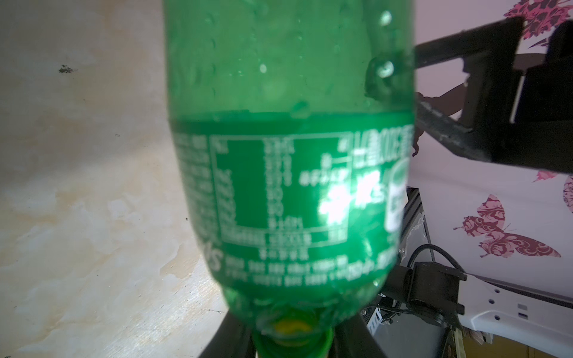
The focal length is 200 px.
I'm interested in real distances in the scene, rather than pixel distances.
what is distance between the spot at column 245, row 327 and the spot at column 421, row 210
71.1 cm
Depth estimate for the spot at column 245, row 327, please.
6.0 cm
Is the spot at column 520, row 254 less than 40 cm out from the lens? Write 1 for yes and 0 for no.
0
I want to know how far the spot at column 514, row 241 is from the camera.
50.8 cm
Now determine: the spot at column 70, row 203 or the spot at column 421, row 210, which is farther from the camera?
the spot at column 421, row 210
